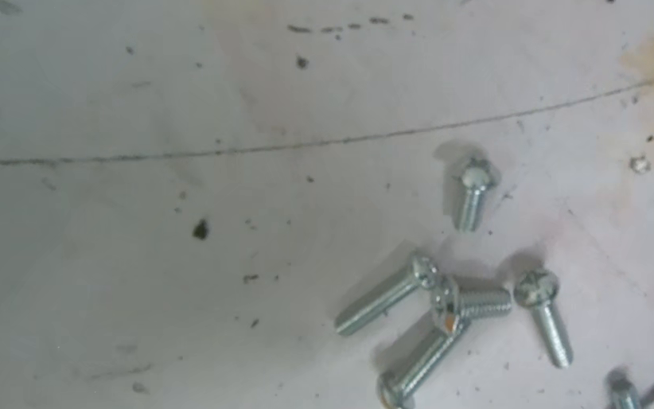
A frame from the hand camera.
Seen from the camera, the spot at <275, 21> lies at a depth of 9.5 cm.
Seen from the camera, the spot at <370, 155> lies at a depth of 10.2 cm.
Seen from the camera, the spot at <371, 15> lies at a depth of 9.3 cm.
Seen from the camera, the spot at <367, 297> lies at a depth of 11.1 cm.
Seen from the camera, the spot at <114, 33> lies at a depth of 9.8 cm.
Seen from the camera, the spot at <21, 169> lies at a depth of 10.8 cm.
